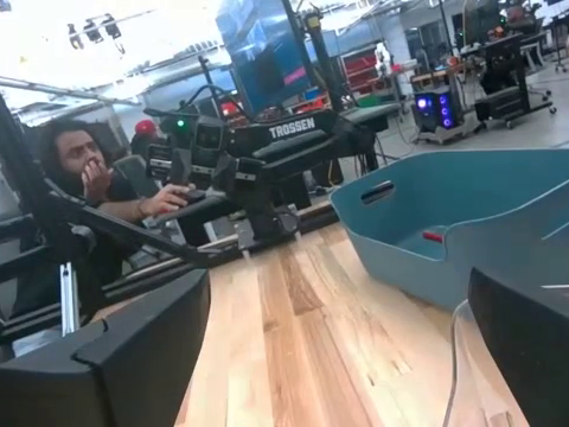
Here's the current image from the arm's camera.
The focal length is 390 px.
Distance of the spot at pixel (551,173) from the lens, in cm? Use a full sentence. The spot at pixel (551,173) is at a depth of 39.6 centimetres.
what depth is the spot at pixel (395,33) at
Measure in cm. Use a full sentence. Along the camera's viewing axis, the spot at pixel (395,33) is 446.6 centimetres out.
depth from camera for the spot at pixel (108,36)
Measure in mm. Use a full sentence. The distance between the lens and the spot at pixel (108,36) is 3960 millimetres.
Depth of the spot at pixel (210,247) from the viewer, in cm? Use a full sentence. The distance between the lens and the spot at pixel (210,247) is 85.1 centimetres.
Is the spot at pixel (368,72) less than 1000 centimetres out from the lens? Yes
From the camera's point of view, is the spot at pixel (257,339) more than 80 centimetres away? No
